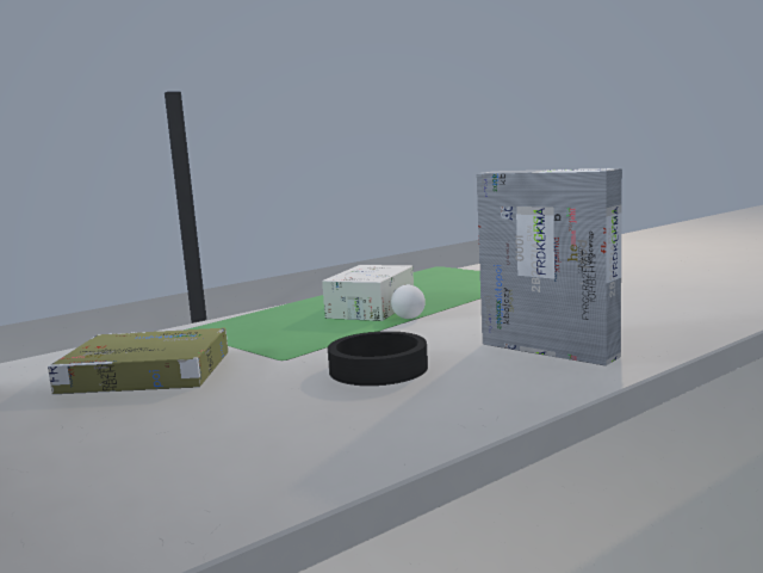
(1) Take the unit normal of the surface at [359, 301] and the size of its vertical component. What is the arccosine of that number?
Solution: 90 degrees
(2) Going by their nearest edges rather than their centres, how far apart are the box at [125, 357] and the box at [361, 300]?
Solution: 15.2cm
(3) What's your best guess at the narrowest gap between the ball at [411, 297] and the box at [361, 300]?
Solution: 0.6cm
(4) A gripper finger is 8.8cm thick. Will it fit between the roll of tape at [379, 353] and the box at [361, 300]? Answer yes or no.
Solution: yes
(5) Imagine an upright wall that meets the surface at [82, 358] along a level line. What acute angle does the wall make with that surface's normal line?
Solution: 1 degree
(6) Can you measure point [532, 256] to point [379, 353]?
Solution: 17.4cm
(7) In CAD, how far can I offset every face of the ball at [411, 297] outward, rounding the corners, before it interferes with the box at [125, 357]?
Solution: 19.6cm
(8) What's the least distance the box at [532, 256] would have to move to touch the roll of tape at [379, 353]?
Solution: 7.4cm
